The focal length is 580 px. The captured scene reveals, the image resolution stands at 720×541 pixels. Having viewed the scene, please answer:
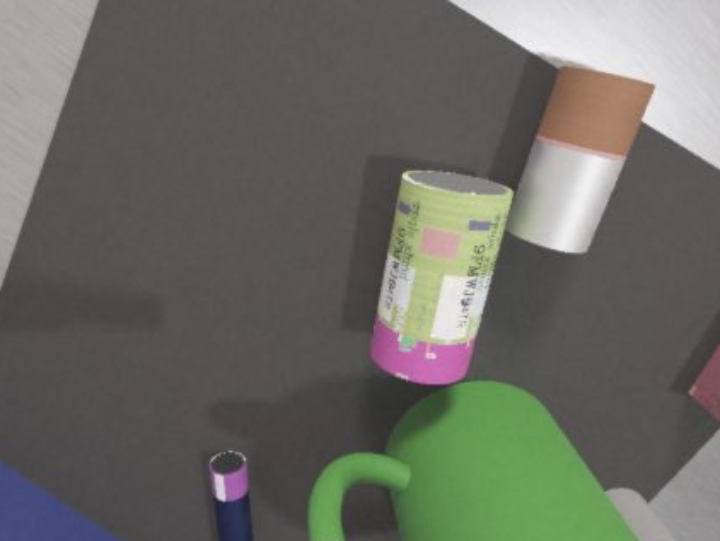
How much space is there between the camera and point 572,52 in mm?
189

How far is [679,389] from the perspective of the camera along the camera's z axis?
0.778 feet

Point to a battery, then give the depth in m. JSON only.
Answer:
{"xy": [437, 273], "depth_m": 0.172}

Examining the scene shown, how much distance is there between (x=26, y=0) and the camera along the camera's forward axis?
6.48 inches

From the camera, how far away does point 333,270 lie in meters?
0.203

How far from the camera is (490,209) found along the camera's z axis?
6.61 inches

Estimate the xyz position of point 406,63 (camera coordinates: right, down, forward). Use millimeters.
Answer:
(13, -62, 182)

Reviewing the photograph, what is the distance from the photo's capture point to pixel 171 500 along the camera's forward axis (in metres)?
0.231

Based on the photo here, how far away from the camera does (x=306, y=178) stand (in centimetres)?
19.0

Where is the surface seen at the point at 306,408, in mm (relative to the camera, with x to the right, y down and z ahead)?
(-21, 54, 222)

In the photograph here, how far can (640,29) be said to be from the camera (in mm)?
189
